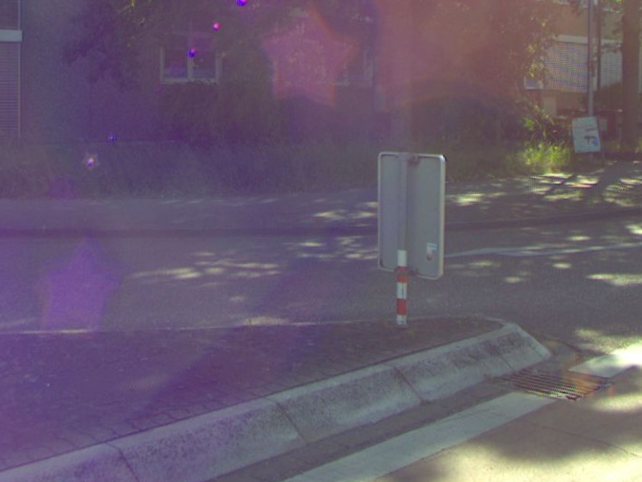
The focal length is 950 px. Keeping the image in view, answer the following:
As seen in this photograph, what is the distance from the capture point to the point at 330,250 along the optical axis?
35.4 feet

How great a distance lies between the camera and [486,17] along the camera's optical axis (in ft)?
79.9

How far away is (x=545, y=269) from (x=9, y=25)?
15.1 meters

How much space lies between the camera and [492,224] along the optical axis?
1396 cm

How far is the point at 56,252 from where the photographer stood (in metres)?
9.64

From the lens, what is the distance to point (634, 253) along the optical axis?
11220 millimetres

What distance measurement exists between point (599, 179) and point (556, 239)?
7954mm

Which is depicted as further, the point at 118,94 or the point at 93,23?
the point at 118,94

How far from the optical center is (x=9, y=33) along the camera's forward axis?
20792mm

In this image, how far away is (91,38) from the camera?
20.4 meters

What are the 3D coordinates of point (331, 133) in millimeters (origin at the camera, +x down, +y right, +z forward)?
(-2251, 199, 21130)

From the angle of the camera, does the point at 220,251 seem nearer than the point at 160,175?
Yes

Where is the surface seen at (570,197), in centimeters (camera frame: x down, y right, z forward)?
(-73, 391, 1641)

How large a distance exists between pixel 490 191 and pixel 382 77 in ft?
39.9

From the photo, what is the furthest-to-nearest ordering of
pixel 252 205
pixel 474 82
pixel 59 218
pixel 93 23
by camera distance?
pixel 474 82 > pixel 93 23 > pixel 252 205 > pixel 59 218

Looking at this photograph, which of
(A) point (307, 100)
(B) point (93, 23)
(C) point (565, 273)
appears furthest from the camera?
(A) point (307, 100)

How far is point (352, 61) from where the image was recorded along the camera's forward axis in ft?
95.0

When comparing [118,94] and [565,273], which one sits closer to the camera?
[565,273]

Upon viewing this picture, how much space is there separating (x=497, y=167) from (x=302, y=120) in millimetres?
4091

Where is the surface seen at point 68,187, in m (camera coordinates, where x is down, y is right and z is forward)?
(-0.73, -3.85, 14.22)

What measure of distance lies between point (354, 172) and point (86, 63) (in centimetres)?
913

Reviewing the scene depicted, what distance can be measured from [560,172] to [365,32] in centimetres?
928

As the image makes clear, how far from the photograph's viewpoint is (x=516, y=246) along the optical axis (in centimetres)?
1147
